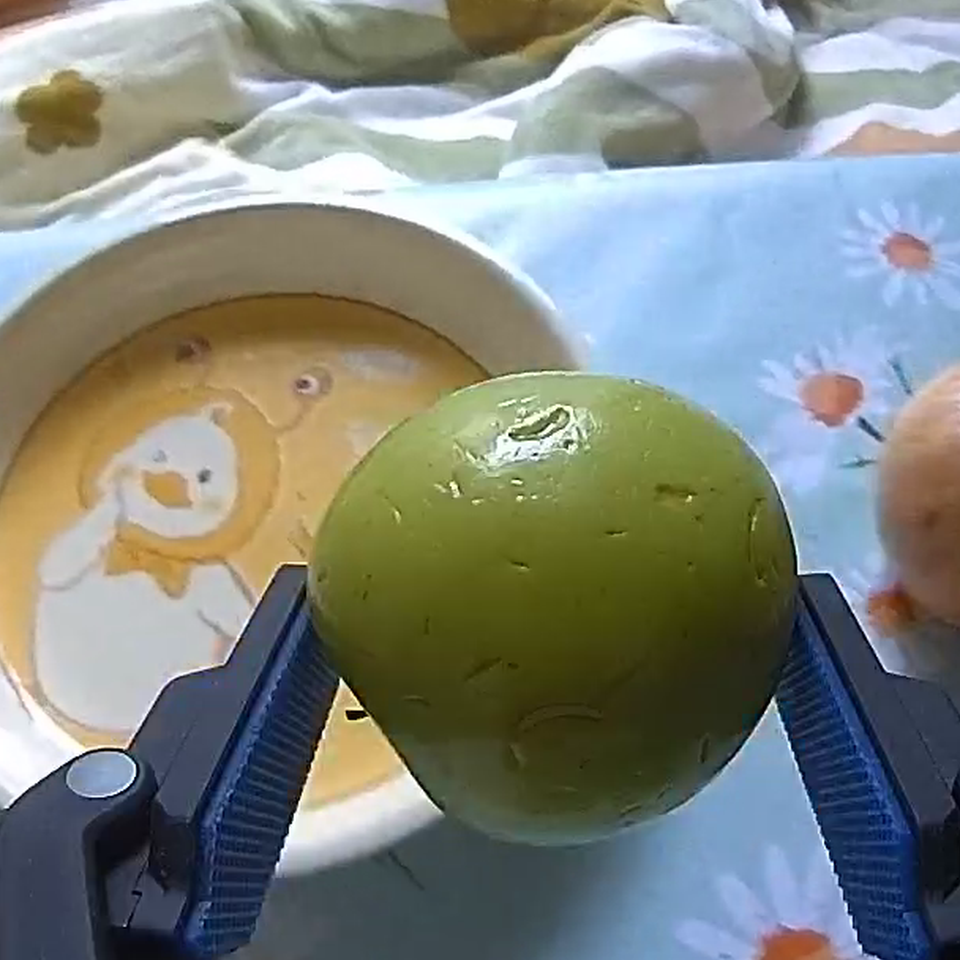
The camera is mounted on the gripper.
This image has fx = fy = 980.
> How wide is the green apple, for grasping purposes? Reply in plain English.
roughly 4.8 centimeters
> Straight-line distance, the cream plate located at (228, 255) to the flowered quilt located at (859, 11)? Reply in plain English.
Approximately 67.6 centimeters.
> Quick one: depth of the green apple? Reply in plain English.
Somewhere near 8.9 centimeters.
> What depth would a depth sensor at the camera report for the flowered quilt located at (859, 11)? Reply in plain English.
The flowered quilt located at (859, 11) sits about 79.6 centimeters away.
